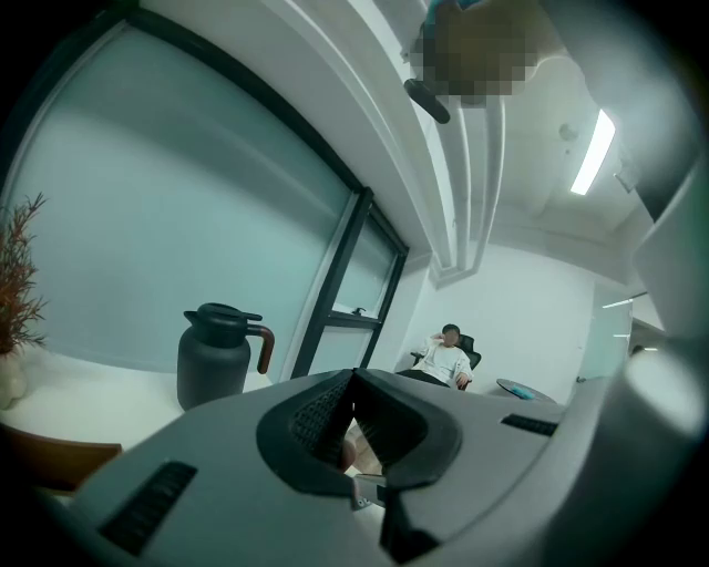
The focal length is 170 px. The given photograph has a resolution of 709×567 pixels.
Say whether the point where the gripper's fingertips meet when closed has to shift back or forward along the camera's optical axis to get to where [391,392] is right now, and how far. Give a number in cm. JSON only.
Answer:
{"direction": "back", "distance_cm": 3.4}

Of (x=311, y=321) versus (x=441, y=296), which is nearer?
(x=311, y=321)

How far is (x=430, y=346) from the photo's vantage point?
1640 millimetres

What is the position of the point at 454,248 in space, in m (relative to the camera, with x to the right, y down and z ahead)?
(1.250, -0.458, 1.845)

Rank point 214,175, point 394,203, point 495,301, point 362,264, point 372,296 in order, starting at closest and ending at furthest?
point 214,175, point 394,203, point 362,264, point 372,296, point 495,301

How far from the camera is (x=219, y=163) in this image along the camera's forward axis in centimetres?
45.6

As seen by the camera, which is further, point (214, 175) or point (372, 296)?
point (372, 296)

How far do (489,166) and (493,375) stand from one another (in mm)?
2422

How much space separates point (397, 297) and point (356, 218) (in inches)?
38.88

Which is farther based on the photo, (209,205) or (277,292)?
(277,292)

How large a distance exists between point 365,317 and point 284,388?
1.408 metres

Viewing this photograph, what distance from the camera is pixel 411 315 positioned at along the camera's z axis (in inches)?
62.95

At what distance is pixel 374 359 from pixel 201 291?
1595mm

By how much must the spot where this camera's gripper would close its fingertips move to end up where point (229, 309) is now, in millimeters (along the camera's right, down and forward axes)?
(-247, -7, 171)

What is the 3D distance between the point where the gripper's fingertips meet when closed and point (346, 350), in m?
1.449

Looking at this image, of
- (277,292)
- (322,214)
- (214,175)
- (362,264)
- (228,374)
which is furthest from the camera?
(362,264)

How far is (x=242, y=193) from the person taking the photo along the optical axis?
0.565m

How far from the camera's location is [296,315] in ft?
3.134

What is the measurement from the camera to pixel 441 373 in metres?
1.445

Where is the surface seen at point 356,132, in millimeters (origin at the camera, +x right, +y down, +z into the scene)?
(15, -707, 609)

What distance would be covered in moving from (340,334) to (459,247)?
63.75 inches

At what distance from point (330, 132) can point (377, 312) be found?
151.5 cm

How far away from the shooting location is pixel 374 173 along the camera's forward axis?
85.8 centimetres

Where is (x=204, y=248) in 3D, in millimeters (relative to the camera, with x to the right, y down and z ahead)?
(-574, -144, 513)

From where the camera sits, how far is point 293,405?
63 mm

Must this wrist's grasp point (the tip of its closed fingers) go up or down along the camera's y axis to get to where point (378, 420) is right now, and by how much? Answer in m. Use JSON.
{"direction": "down", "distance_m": 0.023}

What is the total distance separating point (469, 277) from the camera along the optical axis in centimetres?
217.5
